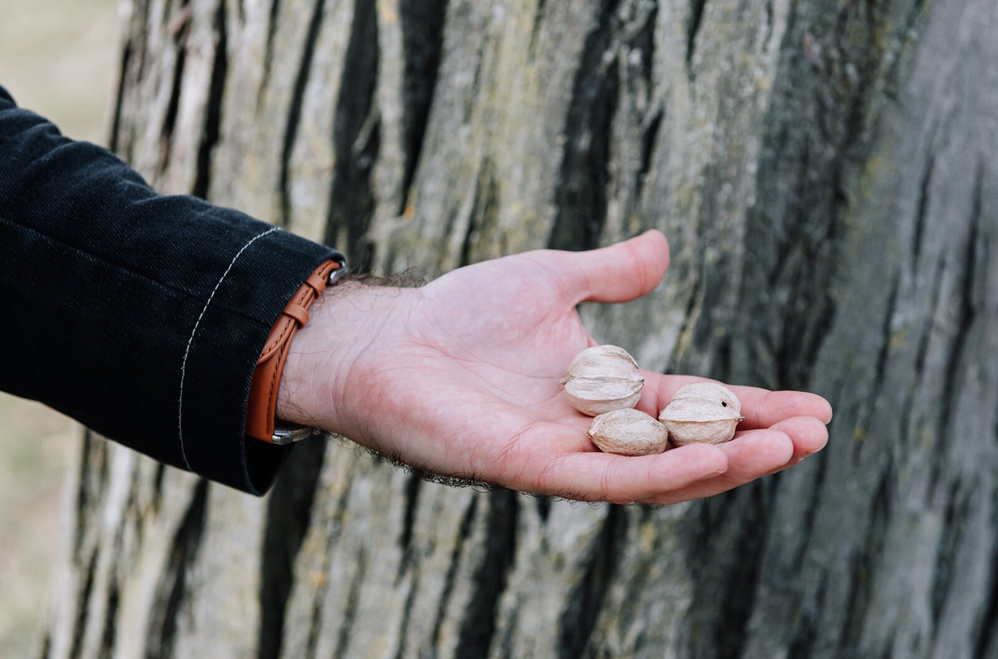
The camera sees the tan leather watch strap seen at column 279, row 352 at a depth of 36 centimeters.
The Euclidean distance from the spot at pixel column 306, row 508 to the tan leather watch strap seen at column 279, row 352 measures 13 centimeters.
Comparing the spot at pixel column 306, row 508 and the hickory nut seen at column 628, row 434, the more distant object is the spot at pixel column 306, row 508.
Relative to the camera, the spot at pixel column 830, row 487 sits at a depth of 47 centimeters.
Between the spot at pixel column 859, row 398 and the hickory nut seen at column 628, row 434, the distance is 16 centimeters.
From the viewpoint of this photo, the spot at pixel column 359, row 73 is 45 centimeters away.
